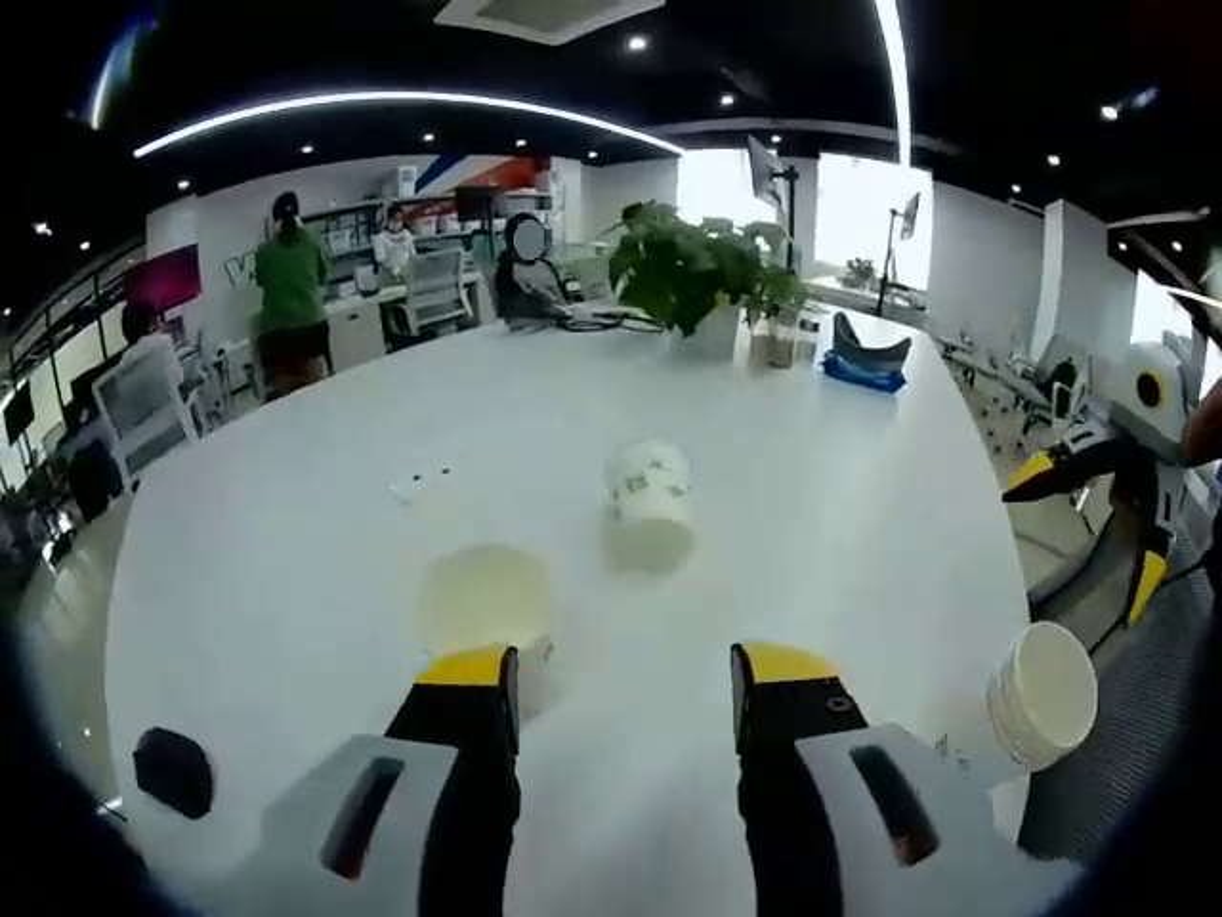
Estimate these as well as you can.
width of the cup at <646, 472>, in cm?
Roughly 5.6 centimeters.

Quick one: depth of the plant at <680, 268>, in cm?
Roughly 63.3 centimeters.

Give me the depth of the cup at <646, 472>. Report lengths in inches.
Roughly 11.7 inches.

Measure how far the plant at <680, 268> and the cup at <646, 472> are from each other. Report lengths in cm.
Roughly 48.2 centimeters.

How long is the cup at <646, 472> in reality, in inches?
Roughly 3.8 inches.

